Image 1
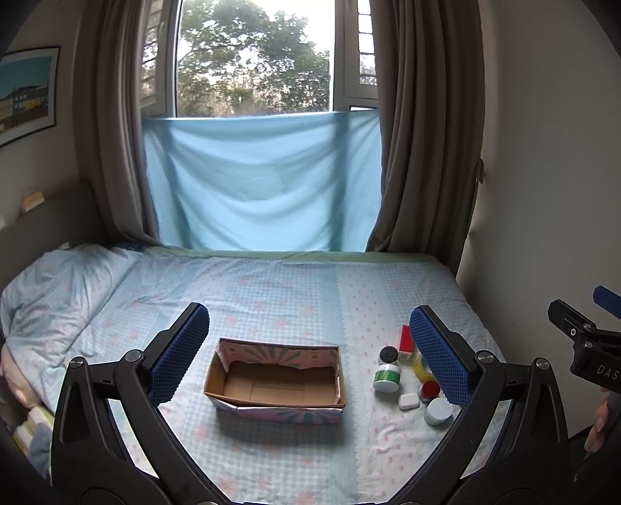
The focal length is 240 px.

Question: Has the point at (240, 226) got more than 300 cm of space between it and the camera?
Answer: No

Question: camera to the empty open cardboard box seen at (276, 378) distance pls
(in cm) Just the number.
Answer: 55.3

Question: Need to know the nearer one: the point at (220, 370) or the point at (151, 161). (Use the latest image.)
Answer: point at (220, 370)

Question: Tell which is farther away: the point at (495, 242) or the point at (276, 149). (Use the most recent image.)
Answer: point at (276, 149)

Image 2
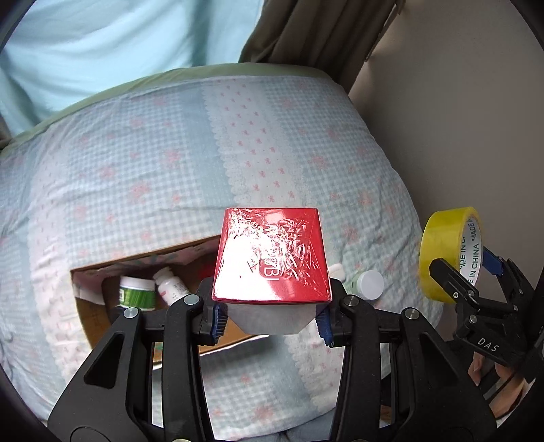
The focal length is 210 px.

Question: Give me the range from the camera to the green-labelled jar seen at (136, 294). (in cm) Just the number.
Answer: 26.9

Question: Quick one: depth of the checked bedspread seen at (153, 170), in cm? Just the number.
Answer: 40.4

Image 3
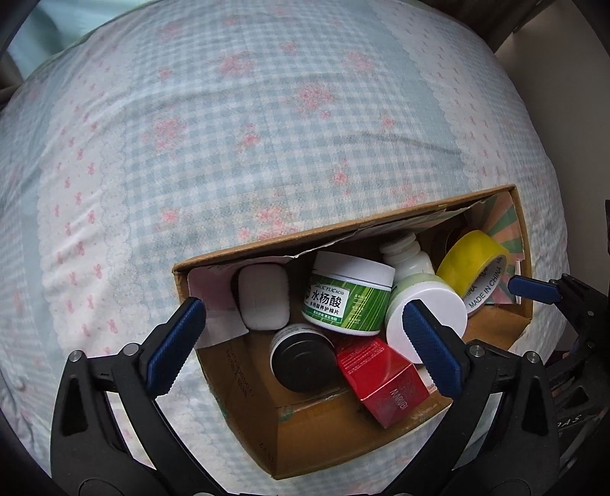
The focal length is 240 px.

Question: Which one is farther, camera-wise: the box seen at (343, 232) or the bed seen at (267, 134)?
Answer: bed

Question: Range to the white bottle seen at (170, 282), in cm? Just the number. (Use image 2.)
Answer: 31.2

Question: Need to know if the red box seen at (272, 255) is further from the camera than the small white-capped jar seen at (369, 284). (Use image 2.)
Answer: No

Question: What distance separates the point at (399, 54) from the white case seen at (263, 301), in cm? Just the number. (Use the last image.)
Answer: 40.2

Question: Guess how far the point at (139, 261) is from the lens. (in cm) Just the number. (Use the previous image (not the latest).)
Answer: 28.4

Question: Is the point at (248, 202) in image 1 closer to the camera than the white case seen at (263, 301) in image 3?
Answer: No

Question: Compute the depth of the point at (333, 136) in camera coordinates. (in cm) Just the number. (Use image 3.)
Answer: 23.2

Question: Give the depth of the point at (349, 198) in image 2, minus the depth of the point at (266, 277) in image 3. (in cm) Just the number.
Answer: 30.8

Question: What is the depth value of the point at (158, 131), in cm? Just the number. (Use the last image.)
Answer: 20.0

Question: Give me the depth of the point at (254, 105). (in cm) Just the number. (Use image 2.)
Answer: 53.0

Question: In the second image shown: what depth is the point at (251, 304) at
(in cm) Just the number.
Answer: 7.2

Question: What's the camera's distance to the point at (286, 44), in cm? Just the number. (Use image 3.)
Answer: 23.8

